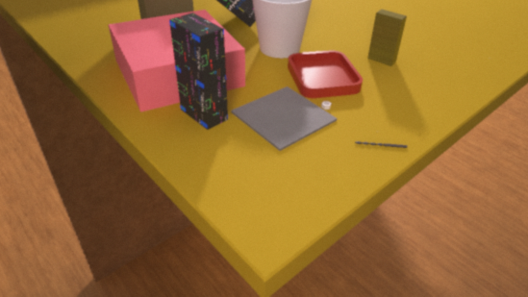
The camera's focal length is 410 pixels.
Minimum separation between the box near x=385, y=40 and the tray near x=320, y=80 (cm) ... 4.1
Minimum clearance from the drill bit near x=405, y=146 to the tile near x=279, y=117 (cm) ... 3.9
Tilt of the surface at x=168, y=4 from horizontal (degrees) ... 90
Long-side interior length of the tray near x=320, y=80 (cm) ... 8.4
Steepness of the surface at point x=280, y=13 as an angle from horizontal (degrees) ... 81
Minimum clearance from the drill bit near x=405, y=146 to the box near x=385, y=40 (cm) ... 17.5
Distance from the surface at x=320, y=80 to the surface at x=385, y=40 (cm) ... 11.2
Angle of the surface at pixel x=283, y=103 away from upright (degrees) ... 90
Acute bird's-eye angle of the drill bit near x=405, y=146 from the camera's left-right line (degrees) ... 6
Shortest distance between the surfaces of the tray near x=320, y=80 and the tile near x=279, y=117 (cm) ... 0.5
